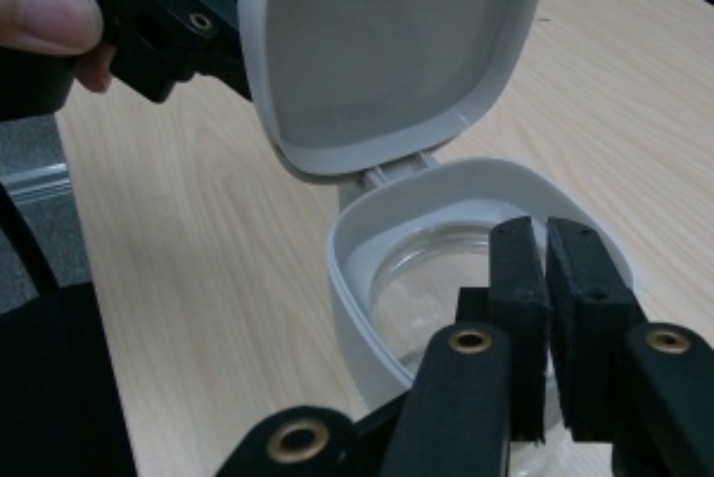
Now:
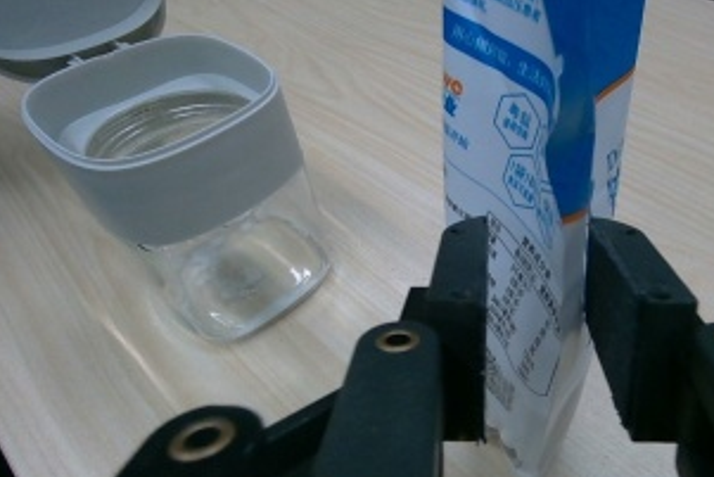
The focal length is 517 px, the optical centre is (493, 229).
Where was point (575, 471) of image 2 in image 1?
out of view
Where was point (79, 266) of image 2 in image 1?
[274, 347]
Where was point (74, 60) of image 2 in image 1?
[375, 173]
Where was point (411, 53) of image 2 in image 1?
[628, 140]
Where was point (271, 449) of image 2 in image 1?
on the gripper
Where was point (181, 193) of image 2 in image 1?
hidden
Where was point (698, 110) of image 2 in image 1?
out of view
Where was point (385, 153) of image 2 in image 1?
hidden
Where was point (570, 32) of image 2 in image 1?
out of view
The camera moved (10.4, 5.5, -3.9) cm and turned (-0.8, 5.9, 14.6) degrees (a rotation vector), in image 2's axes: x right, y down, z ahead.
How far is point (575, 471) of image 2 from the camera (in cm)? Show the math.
Same point in image 1: out of view, so can't triangulate
Depth by eye ≈ 19.5 cm
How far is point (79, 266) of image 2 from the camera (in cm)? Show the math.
Same point in image 1: (274, 347)
Lens distortion: small
Corrected for the turn = (274, 347) rotated by (0.8, -5.9, -14.6) degrees = (248, 405)
Shift in x = 248 - 79 = 169 px
Pixels from centre = 248 - 493 = -245 px
Depth = (focal length × move right - pixels from centre × move ahead) / shift = (517 × 10.4 - (-245) × (-3.9)) / 169 = (5376.8 - 955.5) / 169 = 4421.3 / 169 = 26.2 cm
